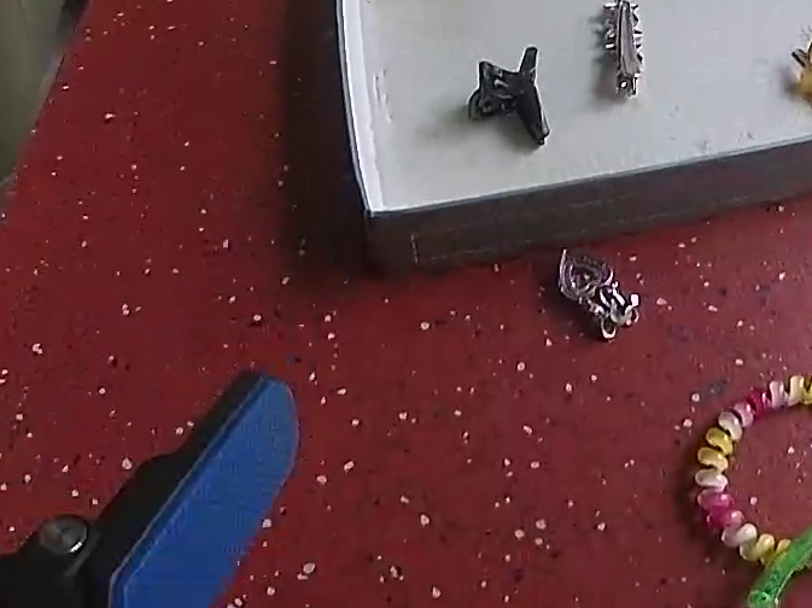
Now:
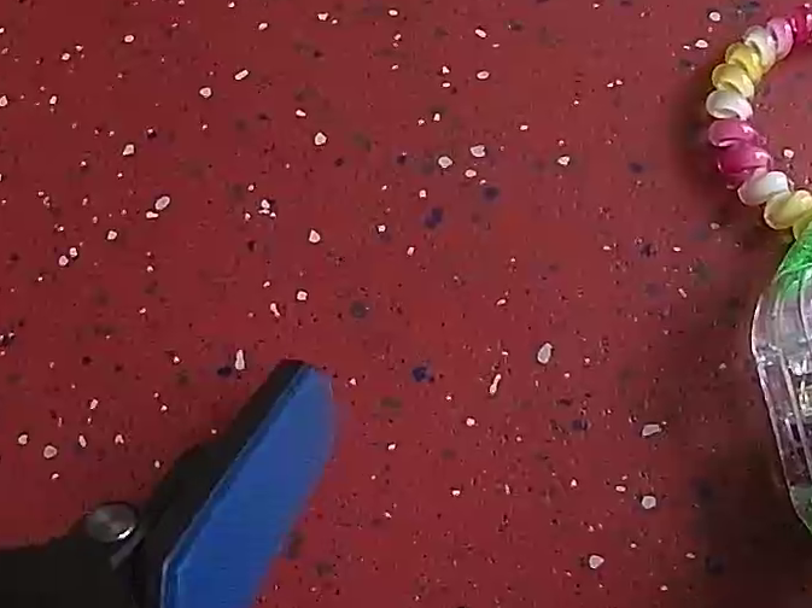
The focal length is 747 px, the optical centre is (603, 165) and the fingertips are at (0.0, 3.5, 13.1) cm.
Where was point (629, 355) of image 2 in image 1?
out of view
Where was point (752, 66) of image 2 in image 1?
[725, 446]
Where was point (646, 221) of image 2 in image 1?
[661, 562]
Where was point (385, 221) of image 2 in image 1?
[485, 579]
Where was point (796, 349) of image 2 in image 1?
out of view
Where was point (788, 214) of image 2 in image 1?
[756, 551]
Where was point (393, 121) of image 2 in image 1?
[476, 505]
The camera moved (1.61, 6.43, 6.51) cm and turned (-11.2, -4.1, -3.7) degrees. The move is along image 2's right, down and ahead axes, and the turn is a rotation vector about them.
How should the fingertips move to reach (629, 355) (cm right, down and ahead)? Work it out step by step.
In image 1: out of view, so can't triangulate
Depth ~ 12.7 cm
Right of the camera = (x - centre x) * depth / focal length = (629 - 603) * 12.7 / 747 = 0.4 cm
Down from the camera = (y - centre y) * depth / focal length = (355 - 165) * 12.7 / 747 = 3.2 cm
Offset = (right, down, depth) - fingertips = (0.4, 3.2, 12.7) - (0.0, 3.5, 13.1) = (0.4, -0.3, -0.4) cm
Between the fingers? yes
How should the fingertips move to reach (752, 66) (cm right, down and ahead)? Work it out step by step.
In image 1: (725, 446)
Lens distortion: too large to triangulate
Depth ~ 15.2 cm
Right of the camera = (x - centre x) * depth / focal length = (752 - 603) * 15.2 / 747 = 3.0 cm
Down from the camera = (y - centre y) * depth / focal length = (66 - 165) * 15.2 / 747 = -2.0 cm
Offset = (right, down, depth) - fingertips = (3.0, -2.0, 15.2) - (0.0, 3.5, 13.1) = (3.0, -5.5, 2.1) cm
Between the fingers? no
